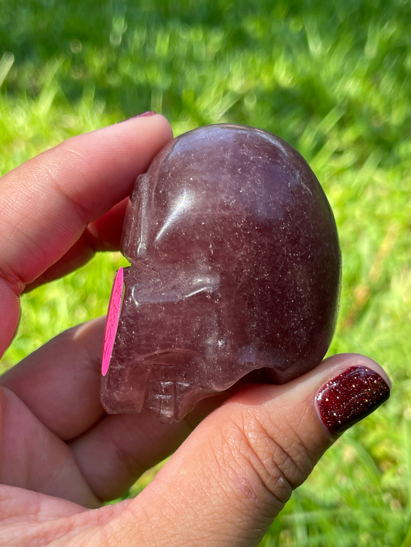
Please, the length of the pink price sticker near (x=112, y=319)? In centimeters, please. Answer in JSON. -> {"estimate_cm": 2.2}
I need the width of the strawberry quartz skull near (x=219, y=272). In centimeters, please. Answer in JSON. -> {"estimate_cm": 4.3}
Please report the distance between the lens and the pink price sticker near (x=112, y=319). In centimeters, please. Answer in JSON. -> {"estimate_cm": 16.9}
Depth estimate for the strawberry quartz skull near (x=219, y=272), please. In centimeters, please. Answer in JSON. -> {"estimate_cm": 15.6}
